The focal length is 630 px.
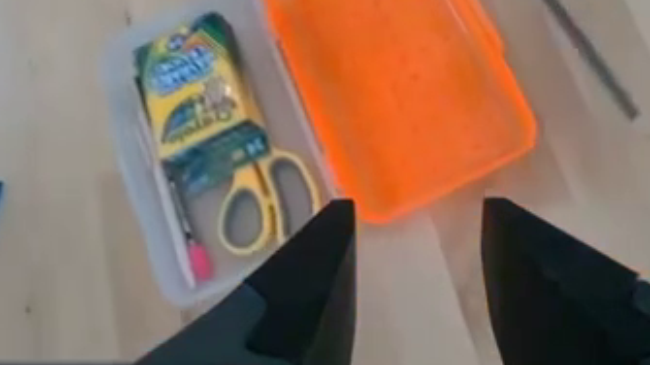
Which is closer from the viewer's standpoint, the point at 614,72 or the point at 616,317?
the point at 616,317

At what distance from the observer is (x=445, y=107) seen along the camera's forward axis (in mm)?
439

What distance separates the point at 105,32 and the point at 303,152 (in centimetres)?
20.7

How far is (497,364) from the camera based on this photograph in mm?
406

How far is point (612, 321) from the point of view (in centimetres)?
6.5

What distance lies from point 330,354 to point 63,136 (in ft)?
1.573

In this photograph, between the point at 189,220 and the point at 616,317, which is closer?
the point at 616,317

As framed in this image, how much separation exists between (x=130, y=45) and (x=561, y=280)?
482 millimetres

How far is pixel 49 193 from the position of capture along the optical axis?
49.6 cm

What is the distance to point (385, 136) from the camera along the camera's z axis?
0.449 metres

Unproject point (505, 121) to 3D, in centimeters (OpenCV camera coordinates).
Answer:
(12.4, -4.2, 42.3)

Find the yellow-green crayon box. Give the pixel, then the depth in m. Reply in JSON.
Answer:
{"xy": [187, 86], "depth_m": 0.451}

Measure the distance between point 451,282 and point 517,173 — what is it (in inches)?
3.44

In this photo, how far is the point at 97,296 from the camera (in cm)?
46.7

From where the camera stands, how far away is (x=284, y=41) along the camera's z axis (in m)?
0.471

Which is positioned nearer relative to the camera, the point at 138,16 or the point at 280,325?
the point at 280,325

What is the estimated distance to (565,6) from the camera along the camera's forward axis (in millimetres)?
454

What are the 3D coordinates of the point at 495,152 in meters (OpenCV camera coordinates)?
(0.116, -0.021, 0.422)
